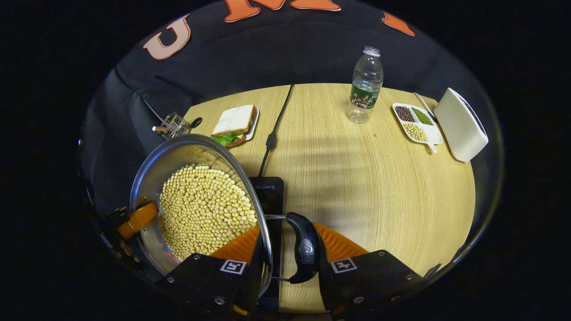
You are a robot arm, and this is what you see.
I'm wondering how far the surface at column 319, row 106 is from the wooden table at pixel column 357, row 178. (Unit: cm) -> 24.3 centimeters
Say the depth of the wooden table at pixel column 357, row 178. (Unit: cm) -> 25.9 centimeters
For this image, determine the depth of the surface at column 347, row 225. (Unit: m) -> 0.228 meters
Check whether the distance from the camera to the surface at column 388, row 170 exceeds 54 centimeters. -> No
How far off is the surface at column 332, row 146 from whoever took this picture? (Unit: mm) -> 297 millimeters
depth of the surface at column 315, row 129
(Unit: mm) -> 324 millimeters
